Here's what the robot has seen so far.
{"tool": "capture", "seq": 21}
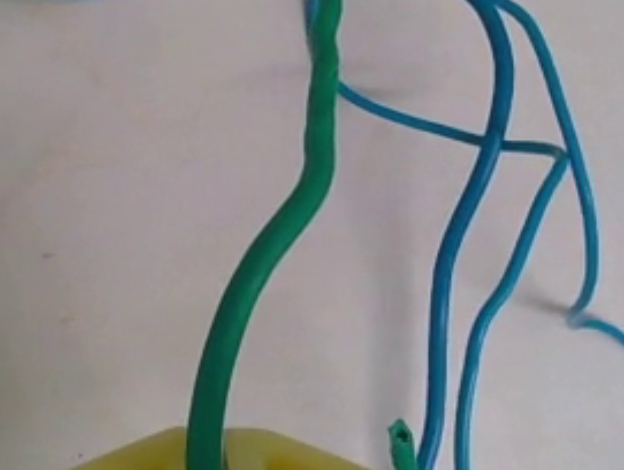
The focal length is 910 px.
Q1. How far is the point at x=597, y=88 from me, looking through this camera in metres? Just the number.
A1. 0.191

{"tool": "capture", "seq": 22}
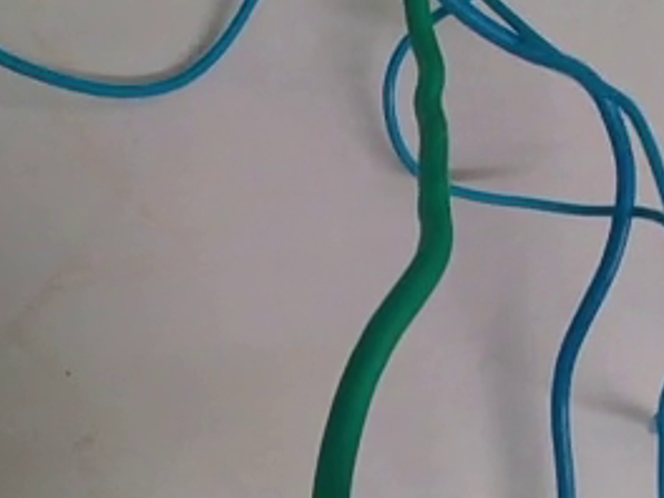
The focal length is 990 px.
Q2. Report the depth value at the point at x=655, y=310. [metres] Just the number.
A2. 0.193

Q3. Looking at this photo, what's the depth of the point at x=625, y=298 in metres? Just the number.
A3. 0.189

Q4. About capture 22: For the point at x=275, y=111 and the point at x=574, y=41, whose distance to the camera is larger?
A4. point at x=574, y=41

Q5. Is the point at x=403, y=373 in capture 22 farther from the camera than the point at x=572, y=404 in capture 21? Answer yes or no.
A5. no

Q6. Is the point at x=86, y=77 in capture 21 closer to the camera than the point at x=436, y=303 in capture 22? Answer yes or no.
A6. yes

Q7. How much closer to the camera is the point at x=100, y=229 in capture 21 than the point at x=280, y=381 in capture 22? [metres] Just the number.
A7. 0.020

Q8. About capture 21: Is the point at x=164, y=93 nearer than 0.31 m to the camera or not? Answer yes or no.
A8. yes

